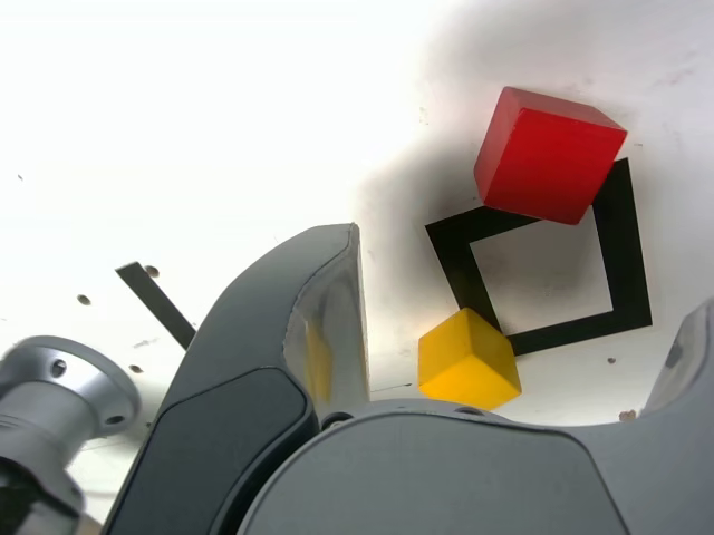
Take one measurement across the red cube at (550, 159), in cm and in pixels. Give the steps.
Real size ≈ 5.1 cm
Endpoints: (485, 138), (605, 178)
Apparent size = √((605 − 485)² + (178 − 138)²) = 126 px
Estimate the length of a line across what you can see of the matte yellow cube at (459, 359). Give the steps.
Real size ≈ 5.5 cm
Endpoints: (420, 359), (514, 359)
Apparent size = 514 − 420 = 94 px
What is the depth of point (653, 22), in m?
0.169
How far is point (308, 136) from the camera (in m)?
0.211
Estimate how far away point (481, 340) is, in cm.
24.3
